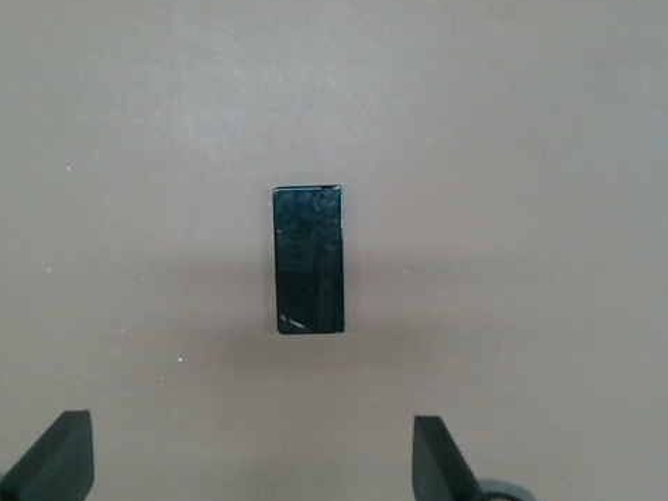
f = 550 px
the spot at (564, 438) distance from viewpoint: 63.7 centimeters
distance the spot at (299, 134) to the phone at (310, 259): 13.1 centimeters
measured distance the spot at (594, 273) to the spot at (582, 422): 17.0 centimeters
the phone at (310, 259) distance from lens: 57.6 centimeters
